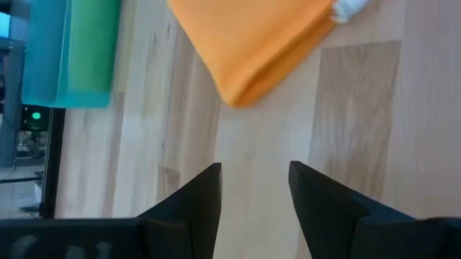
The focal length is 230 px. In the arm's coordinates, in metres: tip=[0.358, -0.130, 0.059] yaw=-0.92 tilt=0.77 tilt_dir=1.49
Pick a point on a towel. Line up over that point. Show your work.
Towel: at (260, 43)
Where the gripper would land: (304, 169)
Error right in the picture ≈ -0.025 m
Error up in the picture ≈ 0.097 m
Picture right, in the arm's axes = (cos(yaw), sin(yaw)) = (cos(-0.92), sin(-0.92)) = (0.606, -0.796)
Picture up, in the arm's axes = (-sin(yaw), cos(yaw)) = (0.796, 0.606)
Move = error right × picture right + error up × picture up = -0.025 × (0.606, -0.796) + 0.097 × (0.796, 0.606) = (0.062, 0.079) m
New position = tip + move = (0.358, -0.130) + (0.062, 0.079) = (0.420, -0.051) m
Length of the move = √(0.062² + 0.079²) = 0.100 m
Lined up to begin with (within 0.02 m)? 0.100 ≥ 0.02, so no
